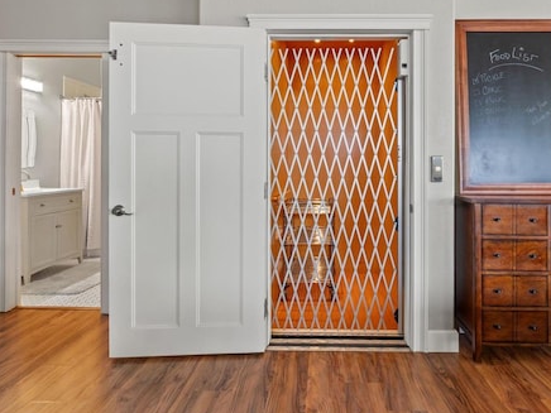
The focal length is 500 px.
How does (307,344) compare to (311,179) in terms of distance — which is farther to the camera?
(311,179)

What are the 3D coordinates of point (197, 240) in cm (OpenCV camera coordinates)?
(-43, 19, 283)

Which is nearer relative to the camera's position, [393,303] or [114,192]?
[114,192]

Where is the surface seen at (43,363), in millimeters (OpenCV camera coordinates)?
(-1240, 841, 2843)

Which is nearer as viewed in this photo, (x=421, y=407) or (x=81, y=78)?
(x=421, y=407)

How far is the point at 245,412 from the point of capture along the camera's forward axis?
2.18 meters

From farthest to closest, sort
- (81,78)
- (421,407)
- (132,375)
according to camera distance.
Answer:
(81,78) > (132,375) > (421,407)

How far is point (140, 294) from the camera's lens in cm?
286

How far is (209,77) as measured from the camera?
2772 mm

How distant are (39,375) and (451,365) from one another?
6.97 feet

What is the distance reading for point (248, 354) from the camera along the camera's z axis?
287cm

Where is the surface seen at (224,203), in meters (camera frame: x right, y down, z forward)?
(-0.28, -0.02, 2.82)

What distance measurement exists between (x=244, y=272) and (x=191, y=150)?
2.40 feet

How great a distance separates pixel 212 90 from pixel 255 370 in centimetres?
151

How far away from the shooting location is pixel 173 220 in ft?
9.30

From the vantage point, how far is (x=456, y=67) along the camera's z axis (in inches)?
116

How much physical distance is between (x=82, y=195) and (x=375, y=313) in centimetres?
382

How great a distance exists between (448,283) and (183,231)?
1.54m

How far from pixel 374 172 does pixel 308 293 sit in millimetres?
1181

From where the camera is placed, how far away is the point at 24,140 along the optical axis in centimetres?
559

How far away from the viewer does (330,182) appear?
3.38m

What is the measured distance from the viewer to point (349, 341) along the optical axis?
3029 millimetres

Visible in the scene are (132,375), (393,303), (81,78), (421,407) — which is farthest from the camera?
(81,78)
